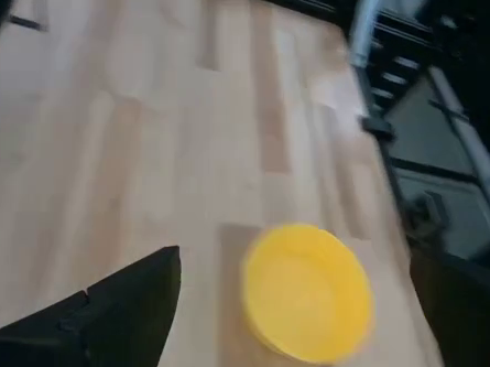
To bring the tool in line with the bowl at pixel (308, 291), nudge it right.
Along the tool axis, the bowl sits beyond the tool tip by 19.5 cm.
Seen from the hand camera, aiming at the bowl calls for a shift down.
